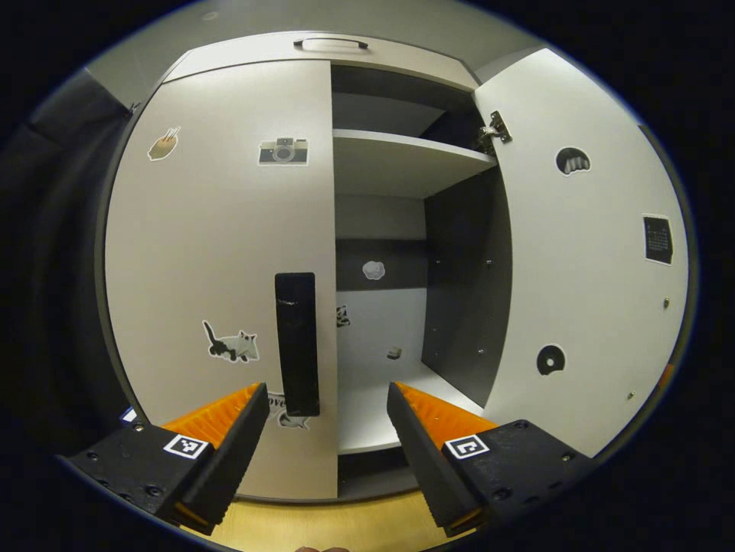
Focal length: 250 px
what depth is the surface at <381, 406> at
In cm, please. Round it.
40 cm.
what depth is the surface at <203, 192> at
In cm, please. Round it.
18 cm.
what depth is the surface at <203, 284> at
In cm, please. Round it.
18 cm.
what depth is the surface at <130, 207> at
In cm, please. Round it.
15 cm.
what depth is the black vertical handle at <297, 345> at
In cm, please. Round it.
17 cm.
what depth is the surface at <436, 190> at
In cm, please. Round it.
50 cm.
